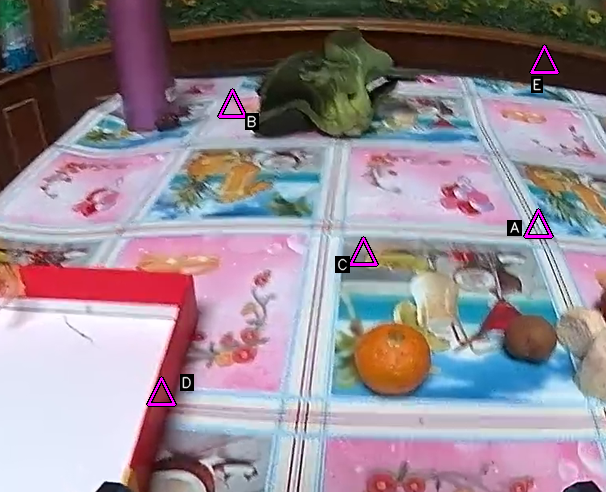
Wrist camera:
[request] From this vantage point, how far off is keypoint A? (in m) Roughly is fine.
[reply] 0.31
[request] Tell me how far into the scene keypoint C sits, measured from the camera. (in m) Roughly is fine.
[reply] 0.29
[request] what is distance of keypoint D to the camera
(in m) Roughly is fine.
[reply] 0.18
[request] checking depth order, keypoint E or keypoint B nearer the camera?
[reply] keypoint B
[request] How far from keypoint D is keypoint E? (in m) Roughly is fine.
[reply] 1.30
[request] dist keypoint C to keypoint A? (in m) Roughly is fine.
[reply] 0.13
